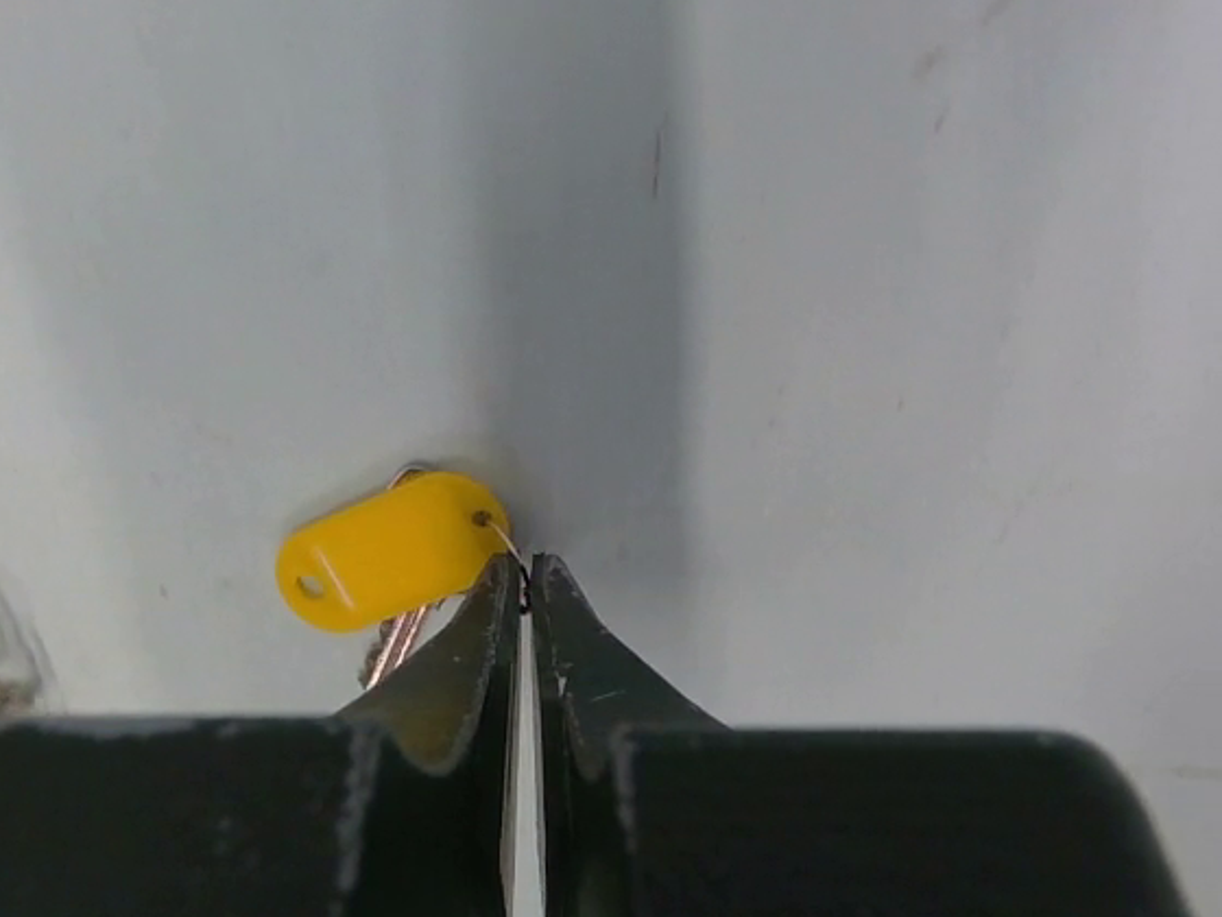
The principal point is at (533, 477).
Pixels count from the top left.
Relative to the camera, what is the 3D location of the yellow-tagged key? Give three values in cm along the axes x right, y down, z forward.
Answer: (-2.3, 1.3, 15.6)
